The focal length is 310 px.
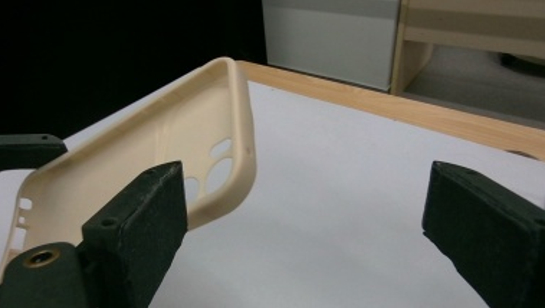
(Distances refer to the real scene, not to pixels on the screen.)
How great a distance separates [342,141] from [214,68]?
0.275 m

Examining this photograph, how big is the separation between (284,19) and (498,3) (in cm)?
95.7

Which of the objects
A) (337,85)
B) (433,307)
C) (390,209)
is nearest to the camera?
(433,307)

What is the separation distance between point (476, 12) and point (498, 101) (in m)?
0.516

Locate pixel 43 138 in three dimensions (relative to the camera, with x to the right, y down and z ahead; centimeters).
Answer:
(-14.1, -0.9, 19.4)

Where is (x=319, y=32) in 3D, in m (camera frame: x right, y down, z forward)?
(0.242, -0.615, 1.582)

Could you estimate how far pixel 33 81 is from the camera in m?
1.051

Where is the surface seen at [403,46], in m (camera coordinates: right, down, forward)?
(0.591, -0.483, 1.399)

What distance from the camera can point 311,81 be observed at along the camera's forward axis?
58.0cm

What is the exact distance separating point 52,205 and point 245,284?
15.6 cm

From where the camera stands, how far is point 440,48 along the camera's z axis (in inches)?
76.77

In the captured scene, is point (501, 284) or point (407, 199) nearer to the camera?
point (501, 284)

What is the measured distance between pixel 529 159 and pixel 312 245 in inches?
10.37

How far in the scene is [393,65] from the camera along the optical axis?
145.0cm

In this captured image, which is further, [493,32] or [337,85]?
[493,32]

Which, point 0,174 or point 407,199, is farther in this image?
point 0,174

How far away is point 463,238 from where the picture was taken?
0.079 metres

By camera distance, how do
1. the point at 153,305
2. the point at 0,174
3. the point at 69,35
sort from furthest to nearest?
1. the point at 69,35
2. the point at 0,174
3. the point at 153,305

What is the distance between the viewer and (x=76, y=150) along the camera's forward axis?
0.638 ft

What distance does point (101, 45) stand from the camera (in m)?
1.197

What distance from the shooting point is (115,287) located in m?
0.064

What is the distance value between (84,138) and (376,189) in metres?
0.428

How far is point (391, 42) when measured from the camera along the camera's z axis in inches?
54.62
